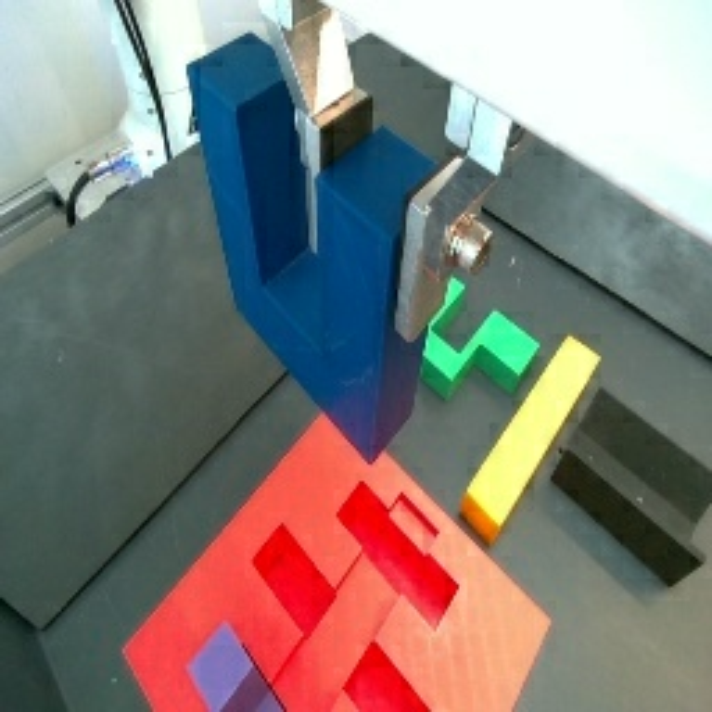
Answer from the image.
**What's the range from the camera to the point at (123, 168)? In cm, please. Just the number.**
61.9

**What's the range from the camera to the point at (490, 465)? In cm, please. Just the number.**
40.9

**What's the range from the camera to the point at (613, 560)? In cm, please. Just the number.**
40.3

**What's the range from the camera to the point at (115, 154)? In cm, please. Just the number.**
61.5

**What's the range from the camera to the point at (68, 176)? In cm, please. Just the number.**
67.8

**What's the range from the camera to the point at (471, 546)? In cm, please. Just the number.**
35.7

